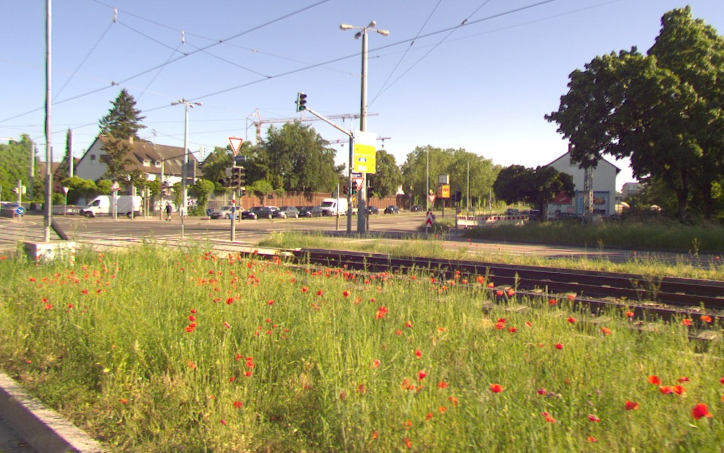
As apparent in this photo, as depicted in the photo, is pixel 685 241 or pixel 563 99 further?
pixel 563 99

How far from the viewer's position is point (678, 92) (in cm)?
2549

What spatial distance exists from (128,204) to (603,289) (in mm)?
61898

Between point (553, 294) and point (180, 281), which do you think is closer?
point (180, 281)

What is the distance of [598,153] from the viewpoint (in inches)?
1202

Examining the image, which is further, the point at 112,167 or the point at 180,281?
the point at 112,167

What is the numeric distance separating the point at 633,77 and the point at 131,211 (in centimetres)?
4619

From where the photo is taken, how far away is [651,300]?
8.56m

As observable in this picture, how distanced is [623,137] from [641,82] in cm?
635

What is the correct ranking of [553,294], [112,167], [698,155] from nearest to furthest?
[553,294], [698,155], [112,167]

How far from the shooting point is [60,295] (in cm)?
821

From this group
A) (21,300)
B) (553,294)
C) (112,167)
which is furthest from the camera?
(112,167)

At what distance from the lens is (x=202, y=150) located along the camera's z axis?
52858 millimetres

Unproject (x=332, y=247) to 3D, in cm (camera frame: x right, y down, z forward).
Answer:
(-92, 66, 1846)

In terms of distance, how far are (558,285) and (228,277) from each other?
223 inches

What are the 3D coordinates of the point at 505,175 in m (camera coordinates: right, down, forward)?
(11.27, -3.89, 42.40)

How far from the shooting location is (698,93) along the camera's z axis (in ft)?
88.8

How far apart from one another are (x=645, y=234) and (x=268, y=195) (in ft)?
208

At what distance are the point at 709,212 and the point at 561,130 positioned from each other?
489 inches

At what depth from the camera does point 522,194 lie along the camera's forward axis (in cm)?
4213

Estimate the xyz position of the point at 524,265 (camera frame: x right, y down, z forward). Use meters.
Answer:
(3.95, 0.91, 13.17)

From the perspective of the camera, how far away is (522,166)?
42.2 m

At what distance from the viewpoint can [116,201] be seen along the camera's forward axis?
63135 mm
